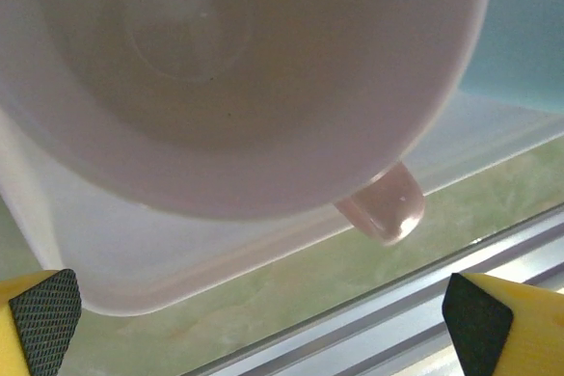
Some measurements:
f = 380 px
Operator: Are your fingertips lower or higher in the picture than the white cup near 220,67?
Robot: Lower
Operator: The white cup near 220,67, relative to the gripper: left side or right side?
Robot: Left
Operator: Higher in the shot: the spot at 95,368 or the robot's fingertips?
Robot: The robot's fingertips
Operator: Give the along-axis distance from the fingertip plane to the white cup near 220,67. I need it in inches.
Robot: 3.2 inches
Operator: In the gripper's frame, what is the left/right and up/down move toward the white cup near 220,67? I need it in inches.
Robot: 0.7 inches to the left, 1.0 inches up
